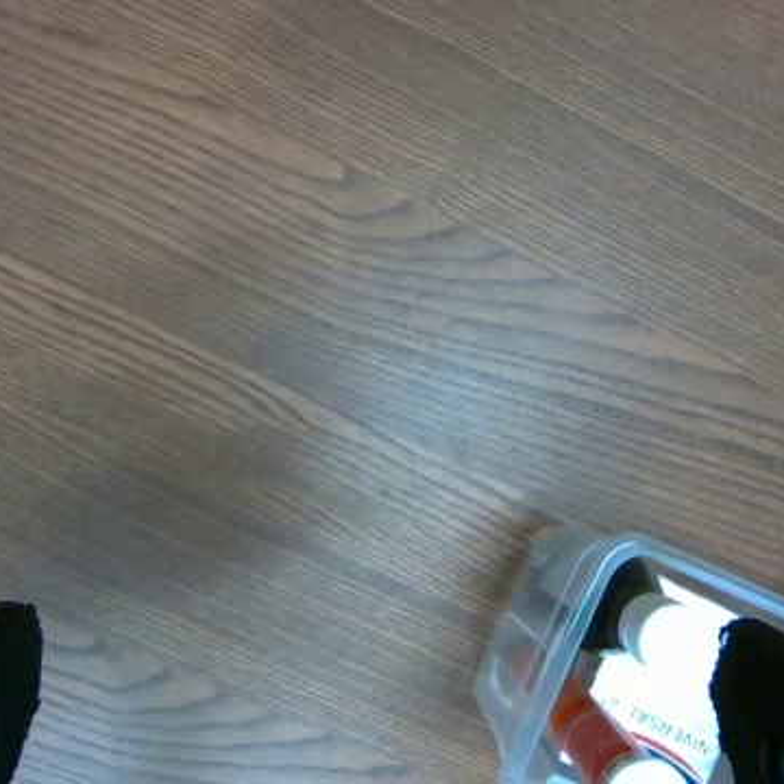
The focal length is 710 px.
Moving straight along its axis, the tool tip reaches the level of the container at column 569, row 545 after 25 cm.
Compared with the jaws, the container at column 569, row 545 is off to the right.
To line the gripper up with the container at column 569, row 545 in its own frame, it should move 11 cm to the right and 18 cm down.
